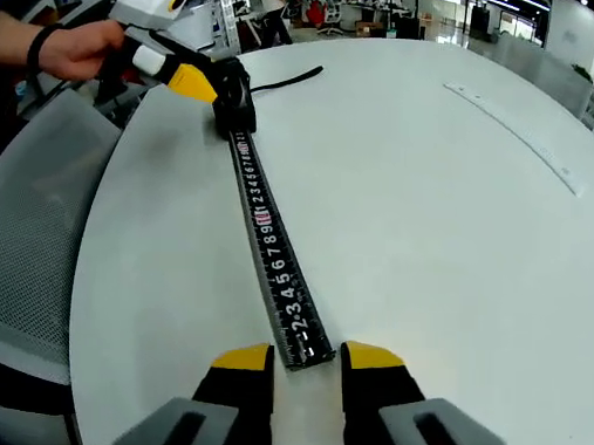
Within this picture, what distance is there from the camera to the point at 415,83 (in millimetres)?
338

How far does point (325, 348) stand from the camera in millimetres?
113

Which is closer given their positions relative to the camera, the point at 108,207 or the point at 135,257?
the point at 135,257

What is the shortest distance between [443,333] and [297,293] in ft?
0.304

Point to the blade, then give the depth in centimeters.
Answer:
(272, 248), 15.7 centimeters

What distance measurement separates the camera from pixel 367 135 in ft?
0.803

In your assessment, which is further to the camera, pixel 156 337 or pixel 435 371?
pixel 156 337

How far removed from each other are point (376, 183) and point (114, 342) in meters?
0.249

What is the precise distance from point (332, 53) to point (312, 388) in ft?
2.028

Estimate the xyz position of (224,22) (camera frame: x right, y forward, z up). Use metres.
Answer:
(-0.334, 0.792, 0.877)

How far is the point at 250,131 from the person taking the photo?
0.850 ft

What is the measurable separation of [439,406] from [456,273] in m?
0.117

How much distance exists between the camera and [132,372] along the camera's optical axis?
0.391 ft

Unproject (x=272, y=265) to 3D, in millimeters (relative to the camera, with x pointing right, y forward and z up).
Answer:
(-15, 149, -26)

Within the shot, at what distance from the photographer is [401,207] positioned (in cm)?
18.0

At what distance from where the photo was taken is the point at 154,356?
0.418 ft

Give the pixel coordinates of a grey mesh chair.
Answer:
[14, 241]

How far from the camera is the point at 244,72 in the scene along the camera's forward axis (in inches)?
9.22

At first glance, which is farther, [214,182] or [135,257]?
[214,182]
